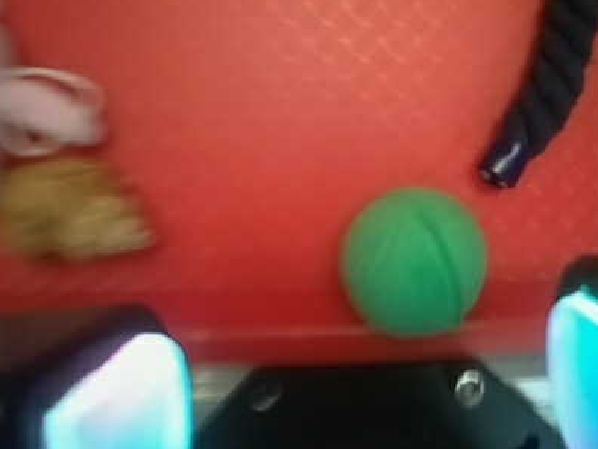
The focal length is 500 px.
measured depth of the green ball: 5.3 inches
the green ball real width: 1.6 inches
